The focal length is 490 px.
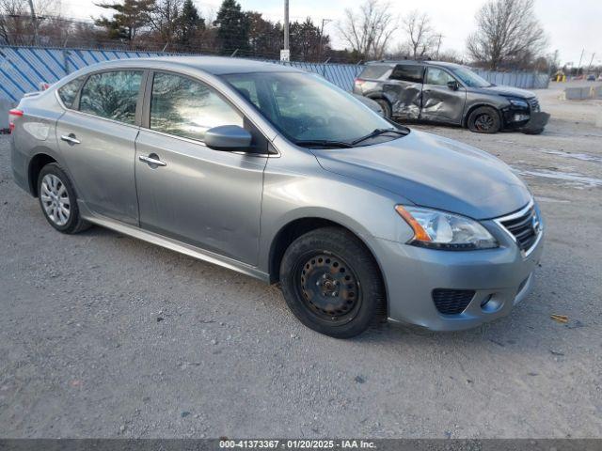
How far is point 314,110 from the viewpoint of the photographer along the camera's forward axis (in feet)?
12.3

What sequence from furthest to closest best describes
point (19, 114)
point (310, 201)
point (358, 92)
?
point (358, 92)
point (19, 114)
point (310, 201)

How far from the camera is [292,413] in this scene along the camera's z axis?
2486mm

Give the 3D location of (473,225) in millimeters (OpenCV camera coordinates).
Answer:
(969, -3, 2725)

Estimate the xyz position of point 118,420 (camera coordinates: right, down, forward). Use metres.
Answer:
(-0.90, 0.97, 2.40)

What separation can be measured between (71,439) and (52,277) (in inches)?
73.3

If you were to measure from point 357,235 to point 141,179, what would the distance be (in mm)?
1841

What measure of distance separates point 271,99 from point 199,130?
22.1 inches

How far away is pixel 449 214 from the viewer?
8.94ft

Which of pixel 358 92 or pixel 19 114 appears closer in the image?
pixel 19 114

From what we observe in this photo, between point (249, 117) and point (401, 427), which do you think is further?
point (249, 117)

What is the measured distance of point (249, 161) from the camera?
3.21m

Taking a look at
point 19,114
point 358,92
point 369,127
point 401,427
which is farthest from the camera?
point 358,92

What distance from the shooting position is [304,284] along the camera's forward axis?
3141 mm

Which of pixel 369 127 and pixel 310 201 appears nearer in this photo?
pixel 310 201

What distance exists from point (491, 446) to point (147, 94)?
10.9ft

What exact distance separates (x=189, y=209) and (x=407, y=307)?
170cm

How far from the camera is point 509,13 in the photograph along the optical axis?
189ft

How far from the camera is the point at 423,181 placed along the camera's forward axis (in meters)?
2.94

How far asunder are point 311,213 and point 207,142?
85 cm

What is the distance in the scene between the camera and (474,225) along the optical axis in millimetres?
2725

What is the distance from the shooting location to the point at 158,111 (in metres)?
3.72

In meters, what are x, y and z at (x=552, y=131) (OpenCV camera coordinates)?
(7.30, -2.74, 14.08)
